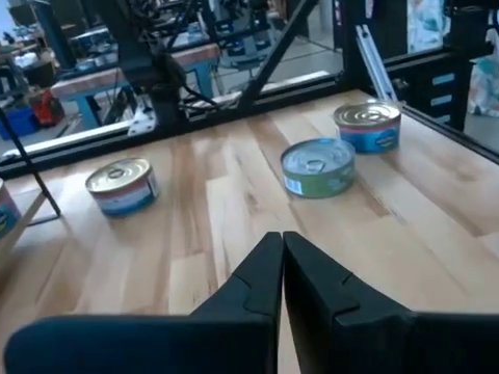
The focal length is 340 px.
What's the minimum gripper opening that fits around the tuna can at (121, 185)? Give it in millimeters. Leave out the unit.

76

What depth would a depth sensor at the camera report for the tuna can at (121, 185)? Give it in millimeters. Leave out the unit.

409

